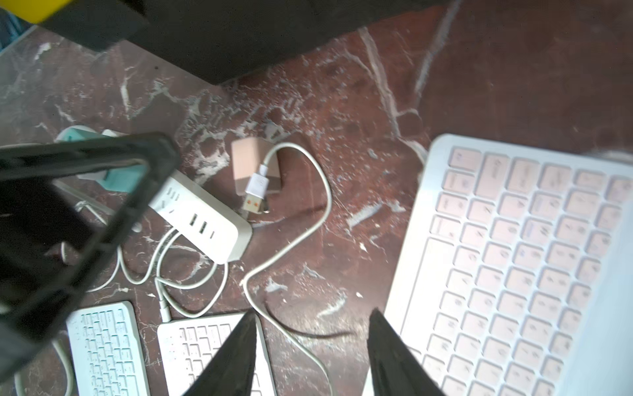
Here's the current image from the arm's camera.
1. Are my fingertips within 9 centimeters of the white power strip @ (205, 220)? Reply YES or NO.
NO.
